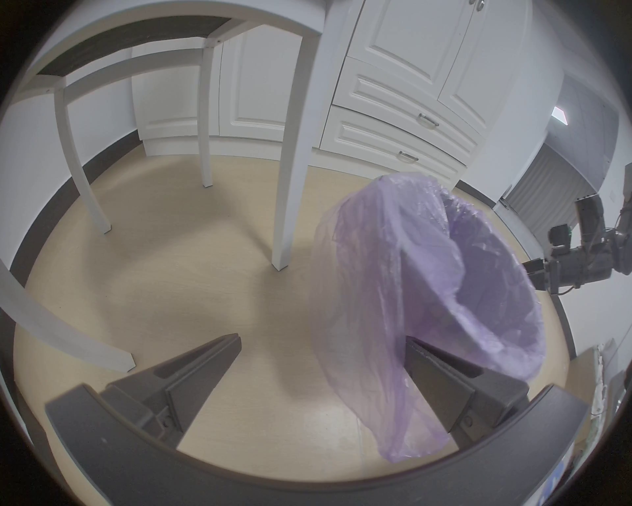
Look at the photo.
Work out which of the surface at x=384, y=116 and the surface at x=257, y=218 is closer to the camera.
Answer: The surface at x=257, y=218 is closest.
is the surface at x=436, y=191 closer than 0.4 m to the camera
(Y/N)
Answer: Y
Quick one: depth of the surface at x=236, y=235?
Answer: About 0.364 m.
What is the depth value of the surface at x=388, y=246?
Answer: I'd estimate 0.093 m.
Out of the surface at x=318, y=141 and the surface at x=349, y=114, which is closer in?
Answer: Going with the surface at x=349, y=114.
